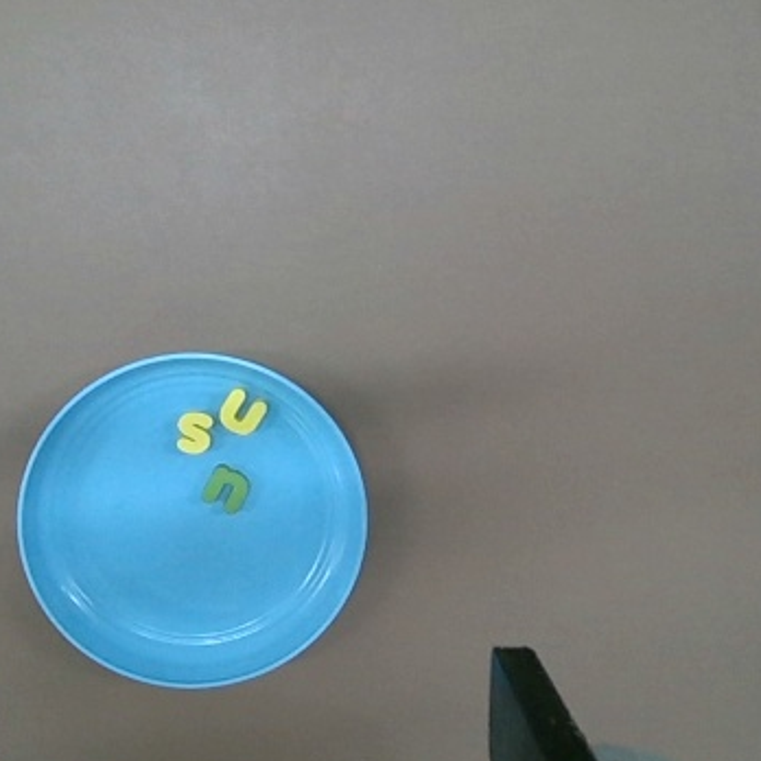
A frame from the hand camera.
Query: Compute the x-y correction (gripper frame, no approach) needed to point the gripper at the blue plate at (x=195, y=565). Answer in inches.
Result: left: 2.0, then down: 3.9
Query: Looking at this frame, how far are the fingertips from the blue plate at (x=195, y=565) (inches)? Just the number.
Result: 13.8
